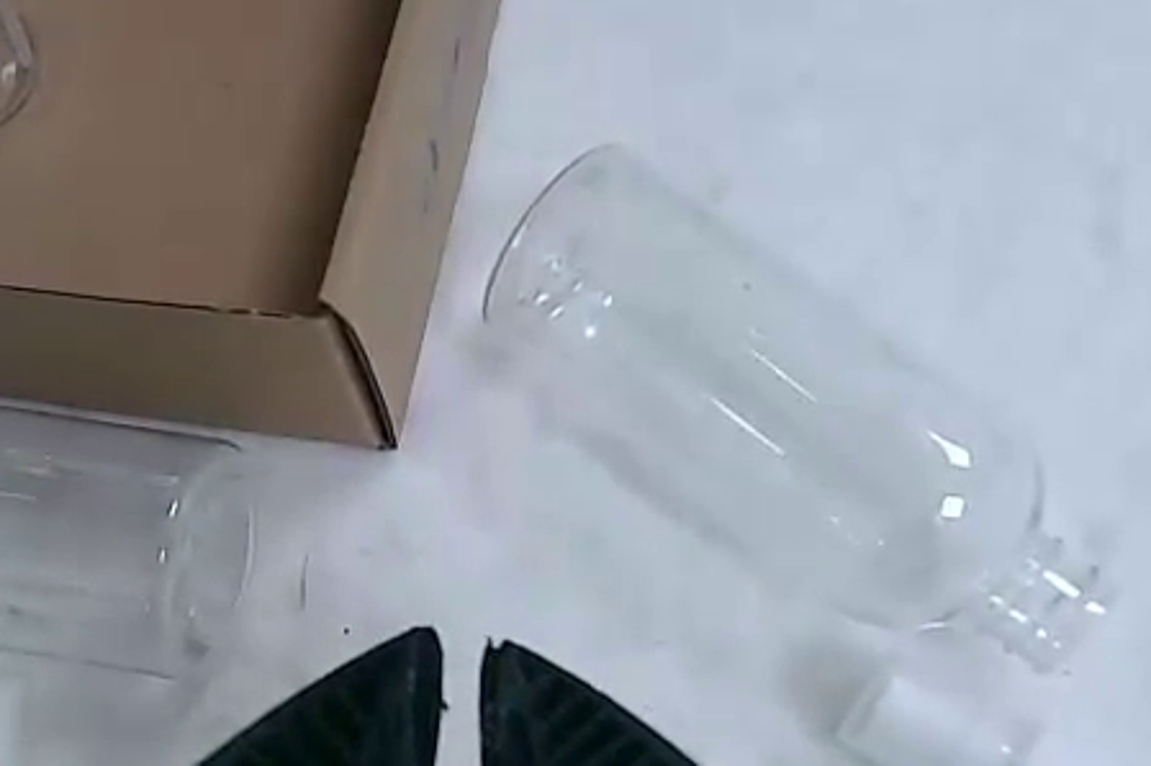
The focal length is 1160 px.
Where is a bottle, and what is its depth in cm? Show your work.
Pixel: (712, 379)
Edges: (512, 237), (1075, 639)
Size in the image = √((1075 − 512)² + (639 − 237)²) = 692 px
Real size ≈ 13.1 cm
Depth = focal length × real size / size in the image = 1160 × 13.1 / 692 = 22.0 cm
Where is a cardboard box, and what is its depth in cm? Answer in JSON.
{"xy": [199, 232], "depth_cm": 24.4}
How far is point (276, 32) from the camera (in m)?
0.260
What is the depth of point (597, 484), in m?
0.219
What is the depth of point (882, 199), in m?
0.233
